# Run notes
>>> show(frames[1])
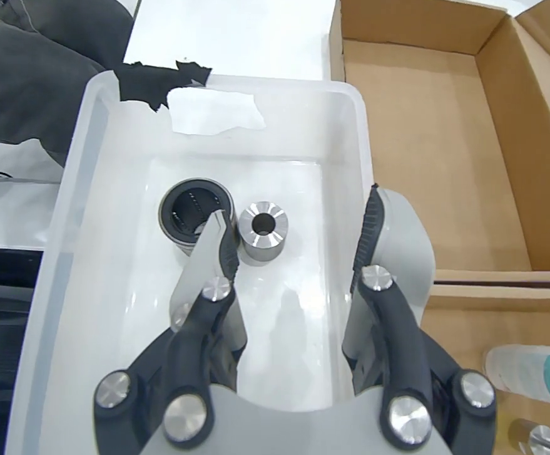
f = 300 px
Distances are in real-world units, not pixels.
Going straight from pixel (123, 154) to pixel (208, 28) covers 7.9in.
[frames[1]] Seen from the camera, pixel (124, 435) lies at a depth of 2.6in.
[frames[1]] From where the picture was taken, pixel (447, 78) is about 13.6in away.
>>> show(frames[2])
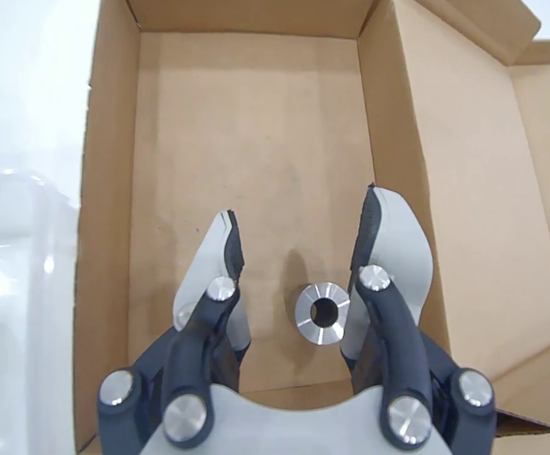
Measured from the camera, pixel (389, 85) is 8.9in away.
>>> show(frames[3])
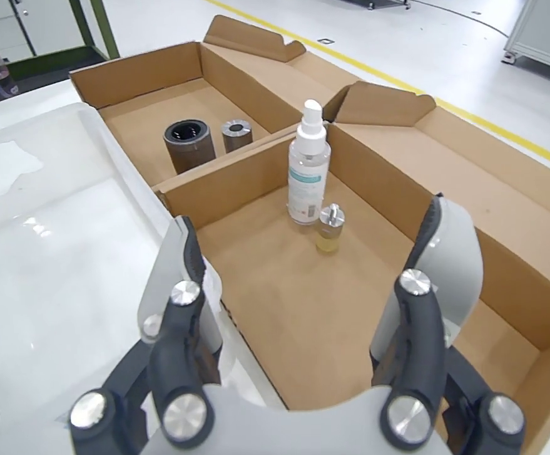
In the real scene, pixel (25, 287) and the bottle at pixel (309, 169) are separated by 12.0in, point to point.
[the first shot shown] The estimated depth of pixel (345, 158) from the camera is 9.4in.
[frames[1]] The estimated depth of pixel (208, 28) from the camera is 14.4in.
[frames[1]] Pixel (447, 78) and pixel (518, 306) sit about 11.2in from each other.
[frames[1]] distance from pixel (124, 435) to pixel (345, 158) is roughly 8.6in
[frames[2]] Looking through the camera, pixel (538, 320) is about 9.0in away.
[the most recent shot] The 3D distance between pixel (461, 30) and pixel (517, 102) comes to 62.2in.
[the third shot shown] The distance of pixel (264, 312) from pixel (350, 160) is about 8.0in.
